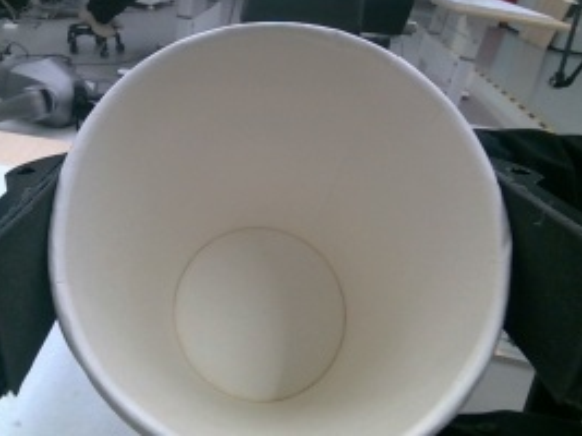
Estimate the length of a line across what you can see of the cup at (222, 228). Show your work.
True span ≈ 7.7 cm
Endpoints: (53, 228), (506, 228)
Apparent span = 506 - 53 = 453 px
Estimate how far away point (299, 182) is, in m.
0.11
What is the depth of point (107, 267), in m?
0.09
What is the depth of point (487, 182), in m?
0.08
